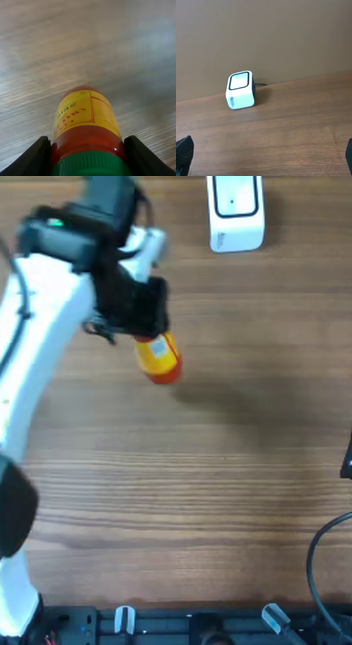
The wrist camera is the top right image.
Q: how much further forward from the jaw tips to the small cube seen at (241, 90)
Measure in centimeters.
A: 38.6 centimeters
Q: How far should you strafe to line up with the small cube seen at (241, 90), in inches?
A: 3.7 inches left
